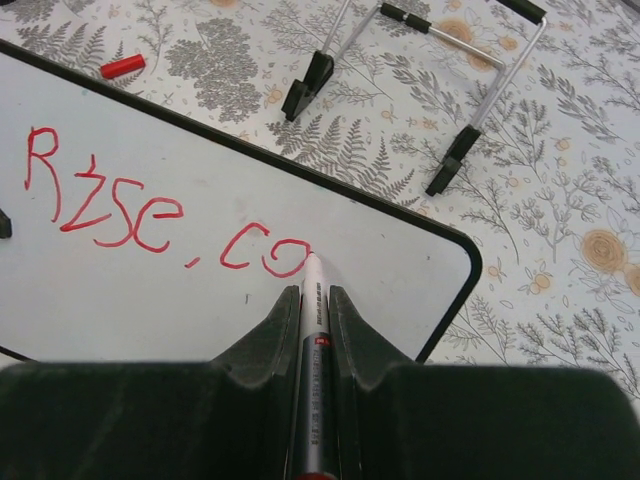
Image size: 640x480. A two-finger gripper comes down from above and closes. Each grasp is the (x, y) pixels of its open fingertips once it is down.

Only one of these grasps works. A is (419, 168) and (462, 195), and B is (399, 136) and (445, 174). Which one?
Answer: A

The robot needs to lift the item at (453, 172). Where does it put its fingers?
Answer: [[421, 174], [455, 196]]

